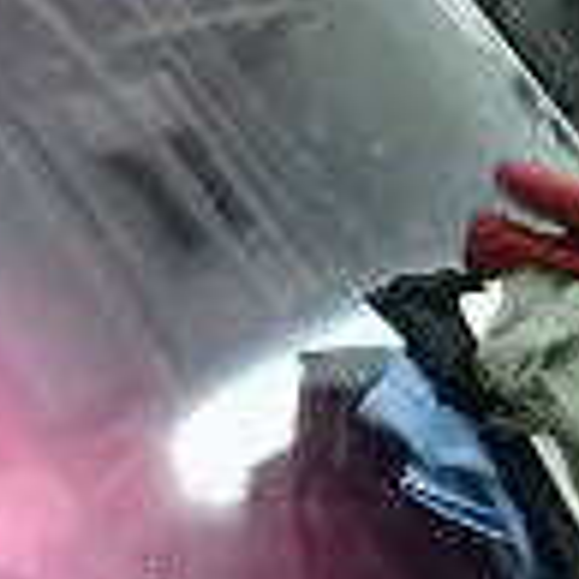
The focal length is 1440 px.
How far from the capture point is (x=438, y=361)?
3.015 feet

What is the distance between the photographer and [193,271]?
0.877 meters

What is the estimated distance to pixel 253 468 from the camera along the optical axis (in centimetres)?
81.2

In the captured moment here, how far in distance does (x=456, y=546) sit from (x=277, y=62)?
0.385 meters

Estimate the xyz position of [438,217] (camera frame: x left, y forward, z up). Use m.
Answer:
(-0.108, 1.070, 0.051)

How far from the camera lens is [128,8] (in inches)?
39.13

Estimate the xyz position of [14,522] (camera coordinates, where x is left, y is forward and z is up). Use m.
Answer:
(0.135, 0.693, -0.114)

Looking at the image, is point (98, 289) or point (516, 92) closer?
point (98, 289)

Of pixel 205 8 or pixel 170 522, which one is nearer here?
pixel 170 522

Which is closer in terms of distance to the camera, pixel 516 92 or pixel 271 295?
pixel 271 295

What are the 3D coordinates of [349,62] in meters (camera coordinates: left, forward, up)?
(-0.044, 1.120, 0.171)

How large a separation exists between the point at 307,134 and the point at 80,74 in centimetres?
18.4

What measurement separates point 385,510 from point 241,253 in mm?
186

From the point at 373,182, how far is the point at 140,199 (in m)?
0.222

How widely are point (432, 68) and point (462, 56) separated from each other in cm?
5.0

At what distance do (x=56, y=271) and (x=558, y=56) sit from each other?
4.644ft

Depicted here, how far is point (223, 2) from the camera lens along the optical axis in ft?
3.498

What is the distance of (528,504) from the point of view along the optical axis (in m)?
0.899

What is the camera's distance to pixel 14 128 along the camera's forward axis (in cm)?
85.4

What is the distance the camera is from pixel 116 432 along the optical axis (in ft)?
2.512

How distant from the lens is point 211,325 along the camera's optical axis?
0.860 metres
